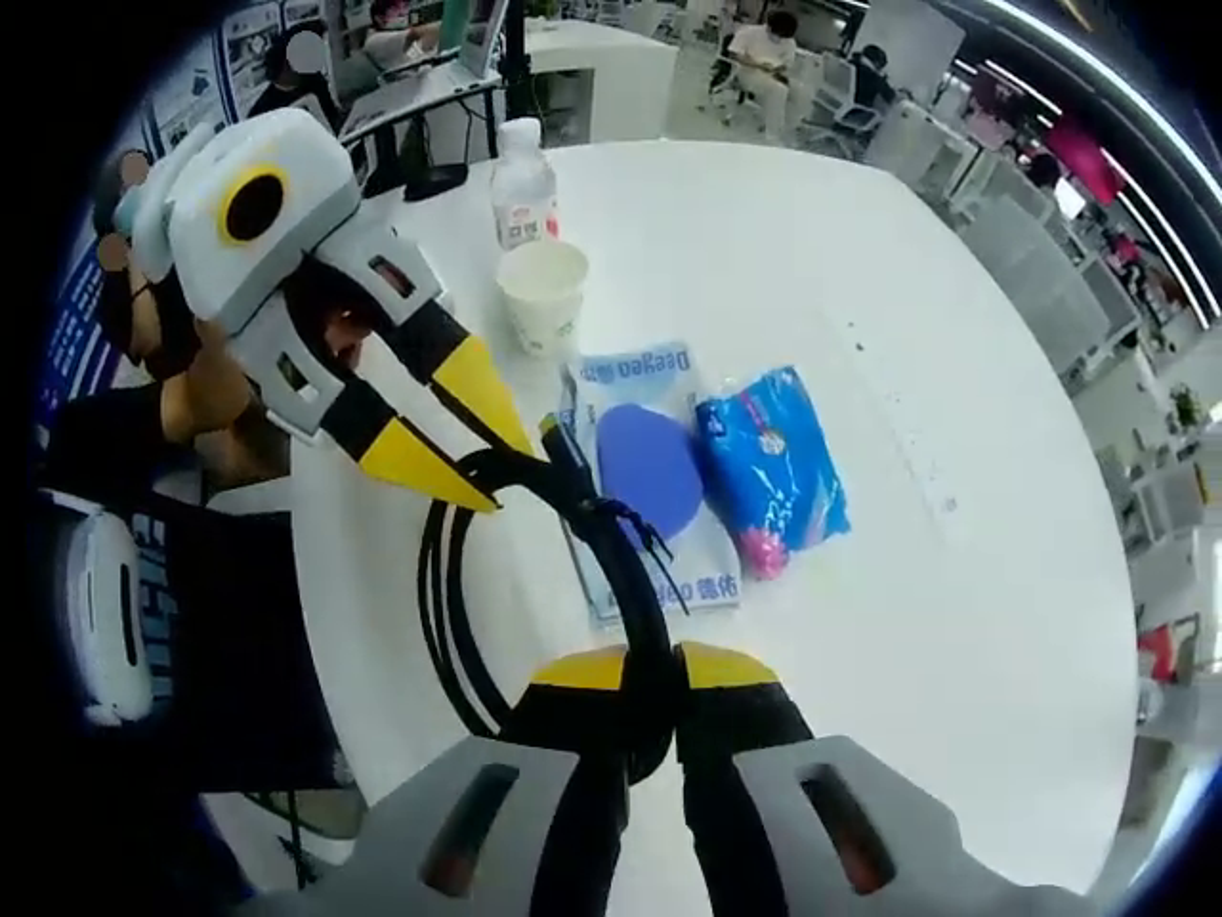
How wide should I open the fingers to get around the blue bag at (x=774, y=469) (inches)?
3.5 in
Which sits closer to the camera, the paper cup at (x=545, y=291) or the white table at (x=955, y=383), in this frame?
The paper cup
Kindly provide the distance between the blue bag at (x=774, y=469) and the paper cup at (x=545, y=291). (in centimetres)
20.0 cm
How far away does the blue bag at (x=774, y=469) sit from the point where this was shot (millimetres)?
262 mm
